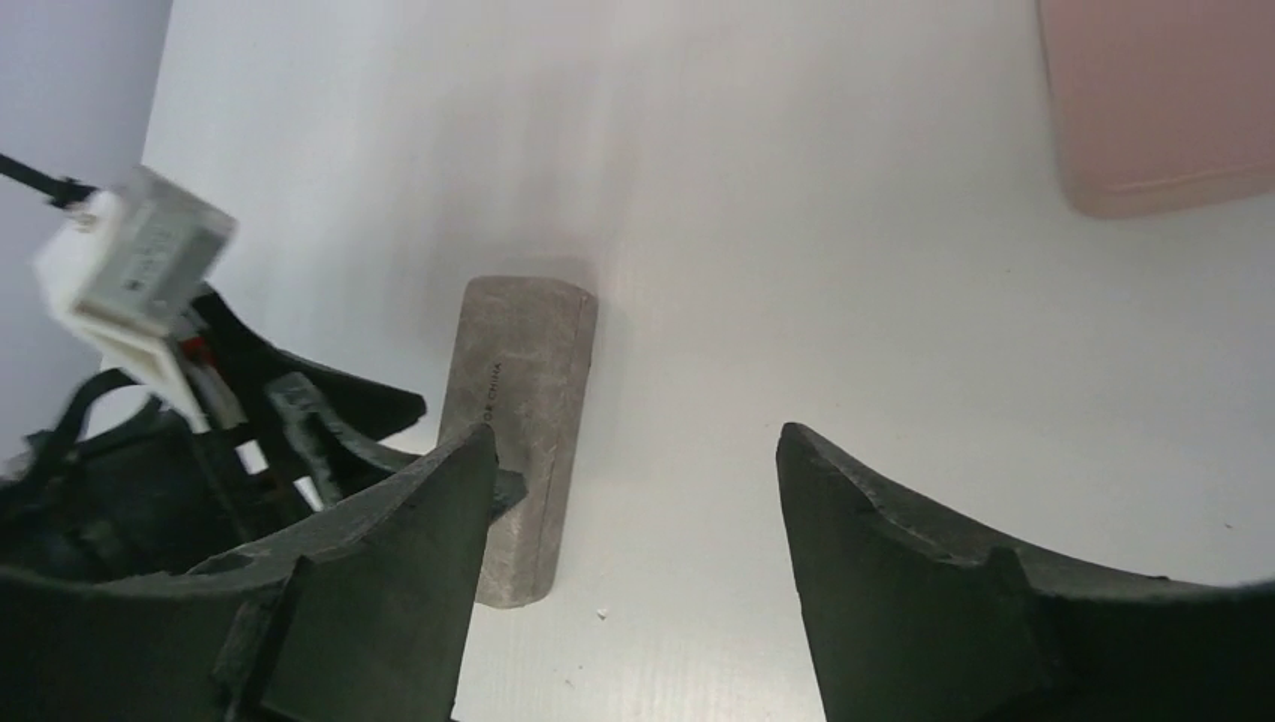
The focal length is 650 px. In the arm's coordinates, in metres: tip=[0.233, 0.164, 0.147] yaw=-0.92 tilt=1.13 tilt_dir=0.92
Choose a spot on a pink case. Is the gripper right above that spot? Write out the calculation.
Pink case: at (1161, 63)
Going straight down, the gripper lands at: (805, 453)
Gap right in the image ≈ 0.136 m
Gap up in the image ≈ 0.135 m
Image right, in the arm's axes = (cos(yaw), sin(yaw)) = (cos(-0.92), sin(-0.92)) = (0.606, -0.796)
Image up, in the arm's axes = (-sin(yaw), cos(yaw)) = (0.796, 0.606)
Move = gap right · image right + gap up · image up = 0.136 · (0.606, -0.796) + 0.135 · (0.796, 0.606) = (0.190, -0.026) m
Target = tip + move = (0.233, 0.164) + (0.190, -0.026) = (0.423, 0.138) m
Length of the move = √(0.190² + (-0.026)²) = 0.192 m
Lined up (within 0.02 m)? 0.192 ≥ 0.02, so no
